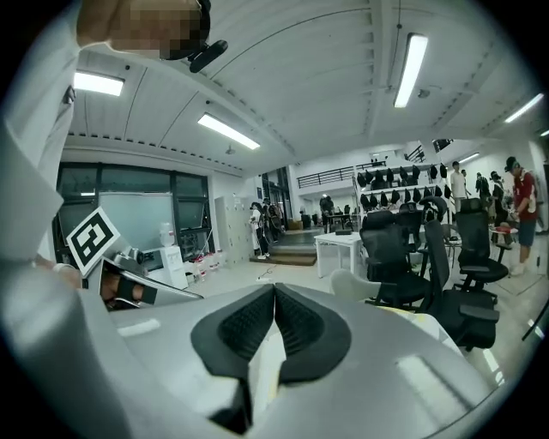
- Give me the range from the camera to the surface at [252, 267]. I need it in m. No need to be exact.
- That's 3.0 m.
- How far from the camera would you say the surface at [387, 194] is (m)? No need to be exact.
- Roughly 2.0 m from the viewpoint.
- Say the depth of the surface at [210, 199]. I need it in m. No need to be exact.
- Roughly 3.3 m.
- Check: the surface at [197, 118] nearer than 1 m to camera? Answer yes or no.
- no
